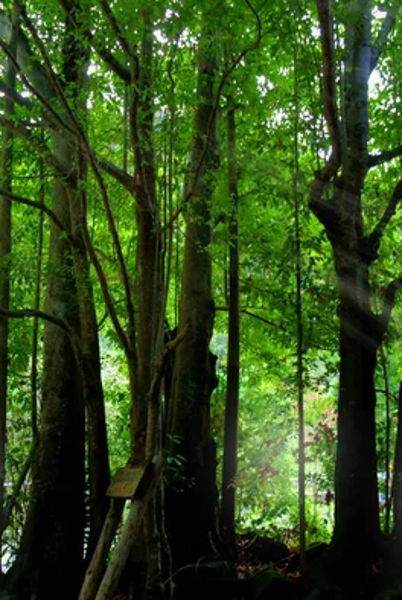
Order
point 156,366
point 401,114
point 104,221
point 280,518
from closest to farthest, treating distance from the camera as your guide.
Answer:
1. point 156,366
2. point 401,114
3. point 104,221
4. point 280,518

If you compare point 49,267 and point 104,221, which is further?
point 104,221

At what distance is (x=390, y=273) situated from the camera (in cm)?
797

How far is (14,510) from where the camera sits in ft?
24.7

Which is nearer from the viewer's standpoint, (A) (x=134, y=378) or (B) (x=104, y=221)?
(A) (x=134, y=378)

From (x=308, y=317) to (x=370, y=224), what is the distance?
1.22 meters

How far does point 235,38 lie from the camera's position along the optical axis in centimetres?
548

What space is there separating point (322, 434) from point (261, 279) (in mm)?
2641

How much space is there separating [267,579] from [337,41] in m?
5.17

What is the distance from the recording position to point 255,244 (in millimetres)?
7630

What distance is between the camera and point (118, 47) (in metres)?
5.59

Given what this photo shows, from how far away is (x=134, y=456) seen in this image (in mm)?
5630

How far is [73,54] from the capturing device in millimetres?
6982

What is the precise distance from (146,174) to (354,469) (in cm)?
326

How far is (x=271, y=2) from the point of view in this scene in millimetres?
5216

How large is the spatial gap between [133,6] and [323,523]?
7.49m

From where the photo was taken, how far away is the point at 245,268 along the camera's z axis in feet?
28.0

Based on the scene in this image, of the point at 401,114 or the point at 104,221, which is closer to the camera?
the point at 401,114

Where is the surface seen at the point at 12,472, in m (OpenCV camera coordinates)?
(-2.14, 1.96, 7.66)

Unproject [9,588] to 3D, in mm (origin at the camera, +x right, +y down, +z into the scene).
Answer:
(-1858, 2805, 6508)

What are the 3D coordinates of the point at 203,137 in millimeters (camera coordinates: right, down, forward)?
(22, -1631, 6952)

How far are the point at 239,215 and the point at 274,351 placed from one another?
8.92 ft

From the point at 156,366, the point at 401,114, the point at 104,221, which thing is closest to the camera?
the point at 156,366
